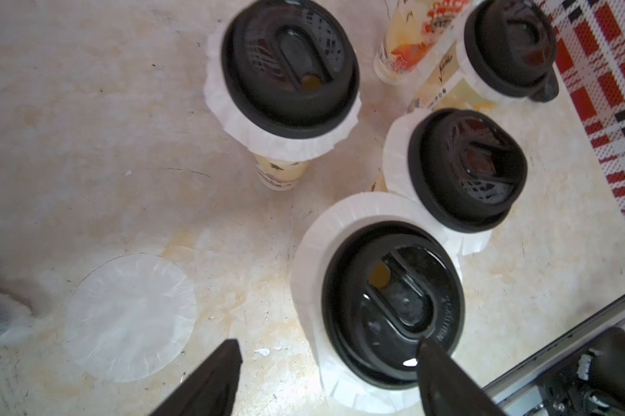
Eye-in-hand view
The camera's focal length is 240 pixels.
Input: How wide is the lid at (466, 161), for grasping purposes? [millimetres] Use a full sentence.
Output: The estimated width of the lid at (466, 161) is 79 millimetres.
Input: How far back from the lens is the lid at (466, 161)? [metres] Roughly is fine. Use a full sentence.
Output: The distance from the camera to the lid at (466, 161) is 0.16 metres.
